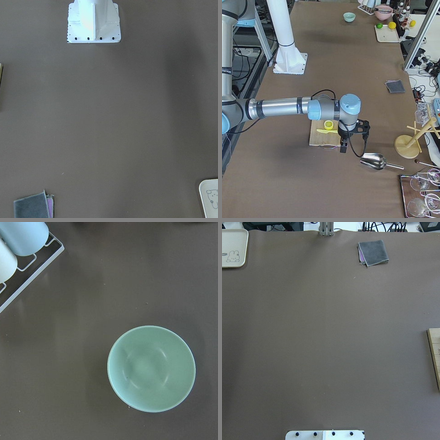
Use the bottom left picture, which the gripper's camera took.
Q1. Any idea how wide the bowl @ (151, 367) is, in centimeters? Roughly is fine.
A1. Roughly 14 centimeters.

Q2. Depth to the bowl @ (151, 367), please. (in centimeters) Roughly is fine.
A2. Somewhere near 38 centimeters.

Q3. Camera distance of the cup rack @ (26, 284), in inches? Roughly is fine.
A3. I'd say 17 inches.

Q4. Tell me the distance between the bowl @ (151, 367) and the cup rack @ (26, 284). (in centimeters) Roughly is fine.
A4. Estimated: 30 centimeters.

